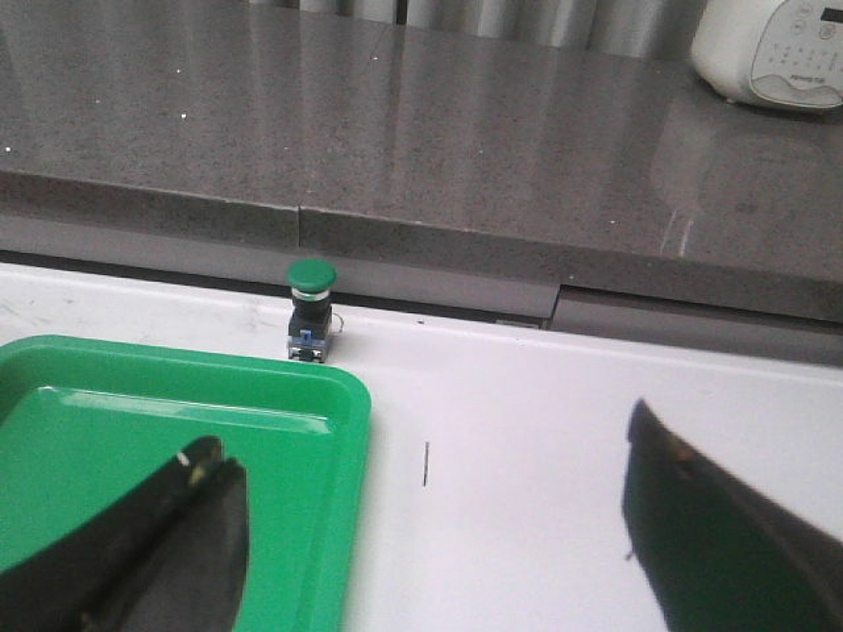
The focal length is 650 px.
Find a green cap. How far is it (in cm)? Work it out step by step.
Location: (308, 275)
Endpoints: (287, 275), (336, 275)
Size in the image = 336 − 287 = 49 px
True size ≈ 3.6 cm
Depth = focal length × true size ÷ size in the image = 650 × 3.6 ÷ 49 = 47.8 cm
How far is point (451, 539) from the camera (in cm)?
40.2
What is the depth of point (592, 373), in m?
0.541
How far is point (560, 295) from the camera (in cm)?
56.8
